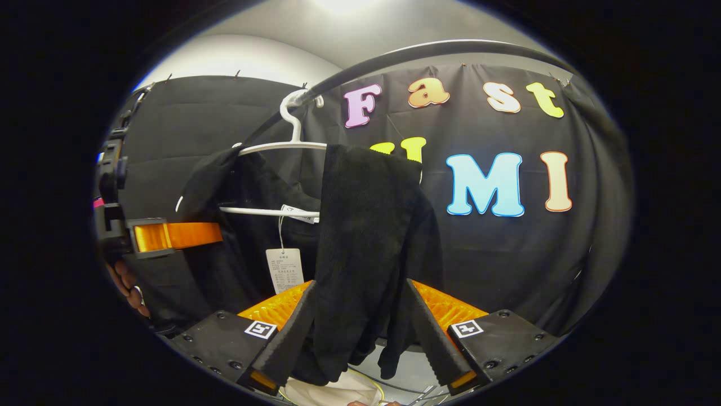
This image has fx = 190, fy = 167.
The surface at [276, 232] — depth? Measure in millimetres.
Roughly 256 mm.
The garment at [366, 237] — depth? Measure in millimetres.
Roughly 226 mm.
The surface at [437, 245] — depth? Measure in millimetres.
Roughly 254 mm.
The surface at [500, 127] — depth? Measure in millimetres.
Roughly 547 mm.
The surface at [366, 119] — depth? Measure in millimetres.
Roughly 953 mm.
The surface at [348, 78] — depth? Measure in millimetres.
Roughly 156 mm.
